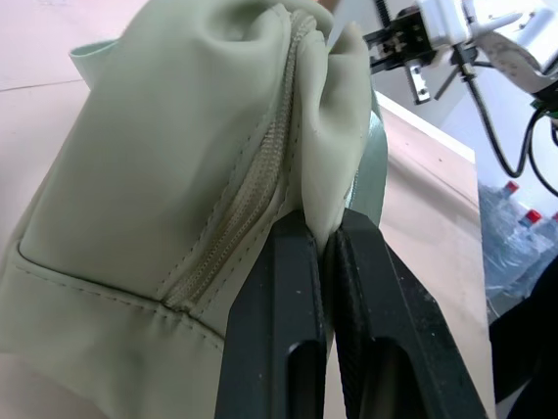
Is the spot at (192,254) nearer than 2 in to the camera or not? (yes/no) Answer: no
How far from the spot at (161,177) is the spot at (365,217)? Answer in inches. Answer in a sentence. Answer: I'd say 2.0 in.
Give the depth of the spot at (219,243) relative to the camera. Answer in inches. Tell me briefly. Answer: Approximately 4.0 in.
Which of these is closer to the viewer: the spot at (304,187) or the spot at (252,297)? Tell me briefly. Answer: Going with the spot at (252,297).
How much is the distance from the spot at (304,187) to the spot at (252,297)? Answer in inches. Tell me briefly. Answer: 1.2 in or so.
Depth estimate for the spot at (365,217), please. Answer in inches. Answer in a sentence. Answer: The camera is 3.3 in from the spot at (365,217).
